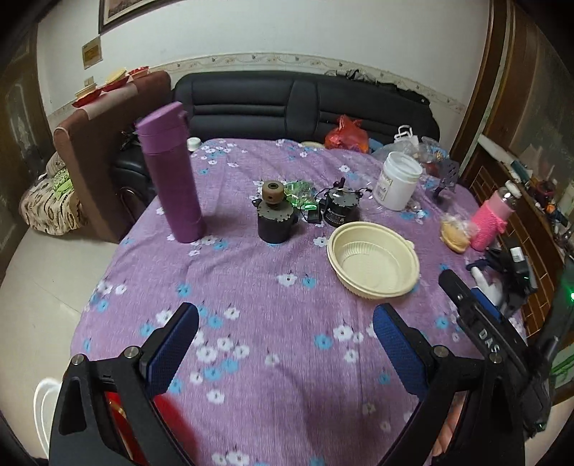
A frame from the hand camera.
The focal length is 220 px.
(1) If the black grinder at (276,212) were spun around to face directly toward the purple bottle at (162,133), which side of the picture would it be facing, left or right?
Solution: left
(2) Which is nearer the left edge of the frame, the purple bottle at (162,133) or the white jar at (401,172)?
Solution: the purple bottle
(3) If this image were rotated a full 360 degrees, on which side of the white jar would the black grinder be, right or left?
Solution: left
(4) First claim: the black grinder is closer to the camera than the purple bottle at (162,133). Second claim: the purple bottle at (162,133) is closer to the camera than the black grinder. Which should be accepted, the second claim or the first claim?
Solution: the second claim
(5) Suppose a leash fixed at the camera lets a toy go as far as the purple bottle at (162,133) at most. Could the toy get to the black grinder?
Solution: no
